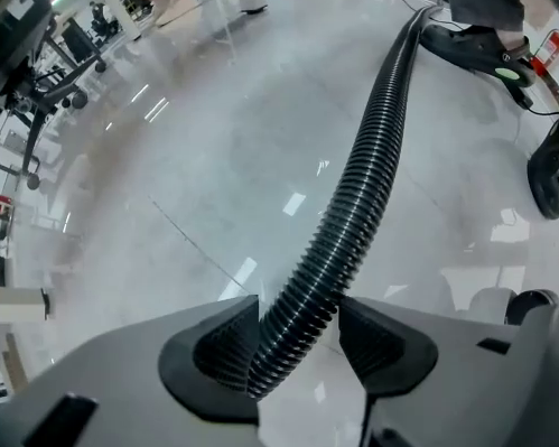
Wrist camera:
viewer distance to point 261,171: 14.1 centimeters.
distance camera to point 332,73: 15.9 centimeters.
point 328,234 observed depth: 8.8 centimeters.
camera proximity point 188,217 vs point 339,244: Point 339,244.
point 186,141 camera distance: 16.6 centimeters.
